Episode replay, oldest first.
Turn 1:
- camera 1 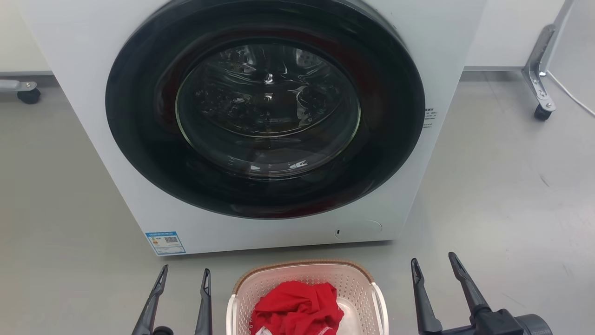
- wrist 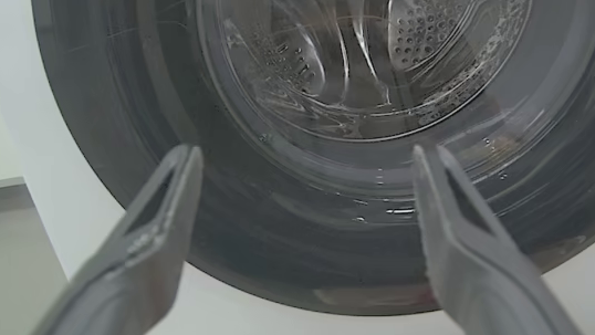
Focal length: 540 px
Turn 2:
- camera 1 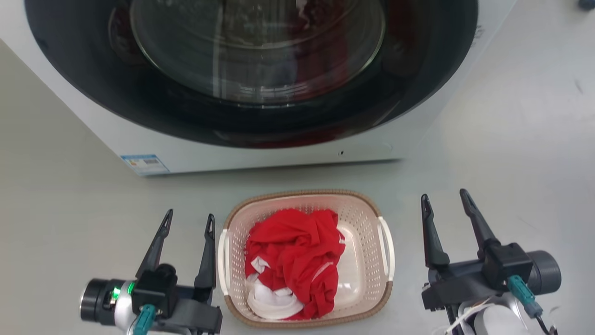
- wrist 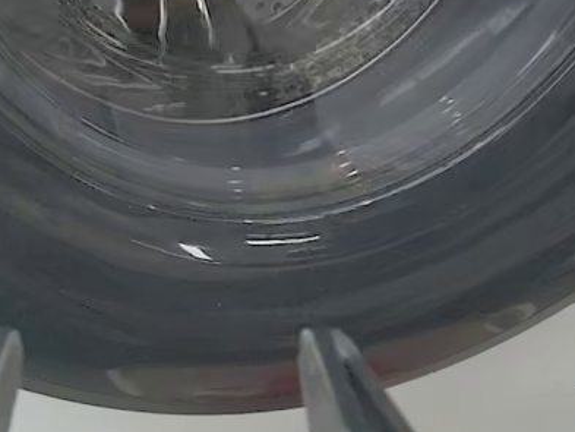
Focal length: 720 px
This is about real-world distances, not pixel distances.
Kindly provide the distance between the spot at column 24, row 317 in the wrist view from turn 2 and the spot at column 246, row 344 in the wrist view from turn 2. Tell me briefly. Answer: Roughly 104 millimeters in a straight line.
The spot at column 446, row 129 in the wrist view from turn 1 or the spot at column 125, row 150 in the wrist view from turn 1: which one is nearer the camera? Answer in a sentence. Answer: The closer one is the spot at column 125, row 150 in the wrist view from turn 1.
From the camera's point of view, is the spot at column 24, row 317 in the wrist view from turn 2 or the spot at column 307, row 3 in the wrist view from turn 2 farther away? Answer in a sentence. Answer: The spot at column 307, row 3 in the wrist view from turn 2 lies farther out.
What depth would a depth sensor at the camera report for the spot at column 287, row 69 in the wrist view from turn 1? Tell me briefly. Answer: Roughly 412 millimeters from the viewpoint.
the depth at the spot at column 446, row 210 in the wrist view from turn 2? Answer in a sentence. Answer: I'd estimate 367 millimeters.
